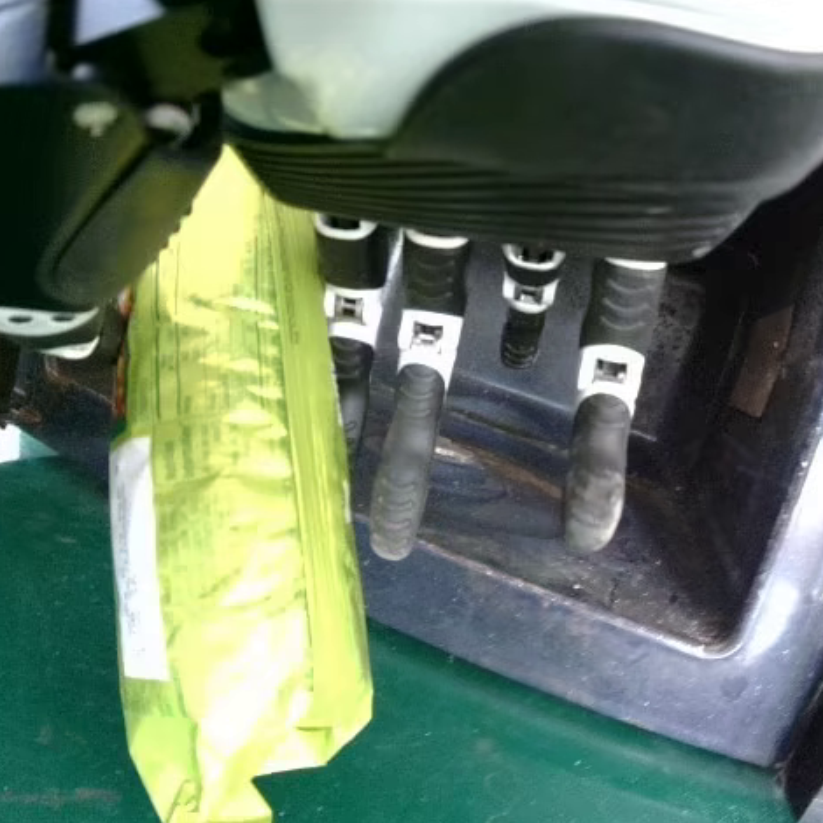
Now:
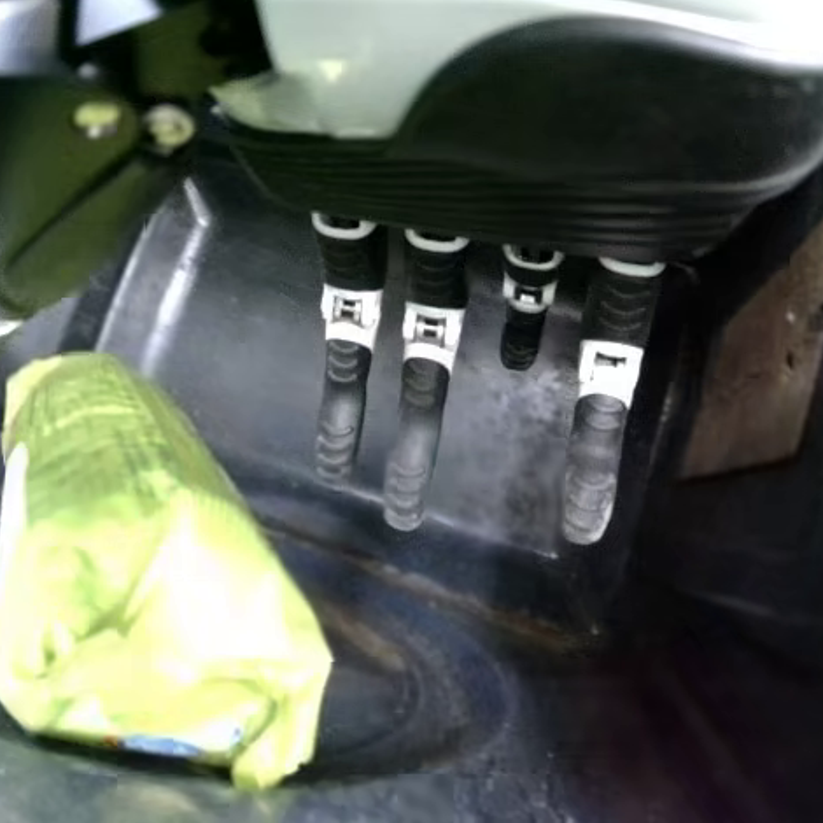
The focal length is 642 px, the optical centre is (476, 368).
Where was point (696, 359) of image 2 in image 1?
[746, 328]
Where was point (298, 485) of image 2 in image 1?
[488, 390]
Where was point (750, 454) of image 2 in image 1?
[751, 406]
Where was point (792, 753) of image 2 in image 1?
[736, 532]
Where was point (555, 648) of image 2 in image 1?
[654, 496]
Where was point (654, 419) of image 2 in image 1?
[721, 355]
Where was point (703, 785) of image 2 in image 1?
[711, 549]
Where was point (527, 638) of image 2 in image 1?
[638, 489]
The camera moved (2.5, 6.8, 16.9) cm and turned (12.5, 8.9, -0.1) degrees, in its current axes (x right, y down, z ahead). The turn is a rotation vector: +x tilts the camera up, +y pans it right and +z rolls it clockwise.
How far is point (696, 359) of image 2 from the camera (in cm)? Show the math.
Same point in image 1: (746, 328)
Lens distortion: too large to triangulate
Depth: about 25.4 cm
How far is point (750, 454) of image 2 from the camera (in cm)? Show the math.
Same point in image 1: (751, 406)
Lens distortion: too large to triangulate
Depth: about 14.9 cm
